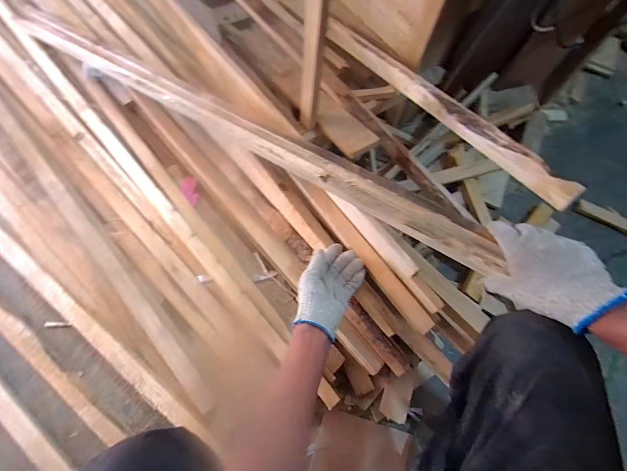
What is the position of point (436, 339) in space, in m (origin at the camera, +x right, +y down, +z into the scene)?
(0.271, 0.229, 0.636)

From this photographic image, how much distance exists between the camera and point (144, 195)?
716mm

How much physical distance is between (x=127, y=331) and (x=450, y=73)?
1.012 metres

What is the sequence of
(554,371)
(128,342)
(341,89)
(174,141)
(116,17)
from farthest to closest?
1. (116,17)
2. (174,141)
3. (341,89)
4. (128,342)
5. (554,371)

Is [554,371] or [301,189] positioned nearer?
[554,371]

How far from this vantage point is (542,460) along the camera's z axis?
29.2 cm

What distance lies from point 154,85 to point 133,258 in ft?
1.316

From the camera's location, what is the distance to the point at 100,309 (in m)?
0.630

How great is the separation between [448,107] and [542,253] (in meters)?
0.367

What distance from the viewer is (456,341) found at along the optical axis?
1.820 ft

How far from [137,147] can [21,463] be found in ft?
2.342

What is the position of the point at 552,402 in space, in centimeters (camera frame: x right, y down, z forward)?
(24.7, 17.2, 29.9)

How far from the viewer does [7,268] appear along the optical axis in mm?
686

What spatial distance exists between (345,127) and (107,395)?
0.768 meters

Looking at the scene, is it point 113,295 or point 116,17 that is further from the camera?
point 116,17

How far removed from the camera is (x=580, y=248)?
33.8 centimetres

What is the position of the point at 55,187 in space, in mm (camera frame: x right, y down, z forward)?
(-640, -119, 717)

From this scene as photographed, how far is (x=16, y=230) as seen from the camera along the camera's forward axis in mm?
702

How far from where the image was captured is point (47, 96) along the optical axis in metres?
0.822

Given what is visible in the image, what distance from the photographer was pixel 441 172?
76.7 cm

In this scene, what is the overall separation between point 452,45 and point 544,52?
1.243ft

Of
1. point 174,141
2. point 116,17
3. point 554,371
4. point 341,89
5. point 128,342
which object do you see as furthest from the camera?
point 116,17
